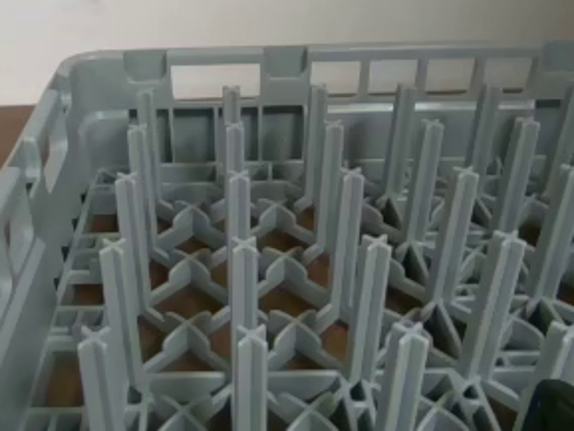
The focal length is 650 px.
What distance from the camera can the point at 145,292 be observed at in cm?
34.4

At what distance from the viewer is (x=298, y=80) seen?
44.8 centimetres

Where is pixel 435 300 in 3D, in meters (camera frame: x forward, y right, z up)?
(0.349, 0.075, -0.044)

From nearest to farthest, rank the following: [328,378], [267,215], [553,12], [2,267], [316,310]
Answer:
[2,267], [328,378], [316,310], [267,215], [553,12]

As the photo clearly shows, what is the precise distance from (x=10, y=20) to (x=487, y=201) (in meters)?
0.429

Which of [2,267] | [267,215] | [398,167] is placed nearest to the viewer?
[2,267]

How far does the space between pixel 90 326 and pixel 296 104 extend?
8.54 inches

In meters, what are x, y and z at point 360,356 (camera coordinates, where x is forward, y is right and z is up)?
(0.300, 0.031, -0.063)

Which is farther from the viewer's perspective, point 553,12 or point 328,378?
point 553,12

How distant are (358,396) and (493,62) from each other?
274 mm

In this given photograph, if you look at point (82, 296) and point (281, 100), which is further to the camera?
point (281, 100)

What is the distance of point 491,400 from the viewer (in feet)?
1.016

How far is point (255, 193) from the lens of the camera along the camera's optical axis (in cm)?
44.0

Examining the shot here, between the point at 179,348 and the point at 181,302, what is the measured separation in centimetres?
4.0

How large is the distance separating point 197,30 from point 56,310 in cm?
34.0

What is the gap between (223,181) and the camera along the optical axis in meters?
0.452

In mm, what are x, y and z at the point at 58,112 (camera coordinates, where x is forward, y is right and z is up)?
(373, -138, 62)

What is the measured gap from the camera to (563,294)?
37.3 centimetres

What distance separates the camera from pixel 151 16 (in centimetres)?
57.0

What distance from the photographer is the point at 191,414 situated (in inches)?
10.95

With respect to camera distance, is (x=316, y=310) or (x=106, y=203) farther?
(x=106, y=203)

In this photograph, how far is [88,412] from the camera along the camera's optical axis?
0.224 metres

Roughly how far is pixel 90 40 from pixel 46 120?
0.856 ft
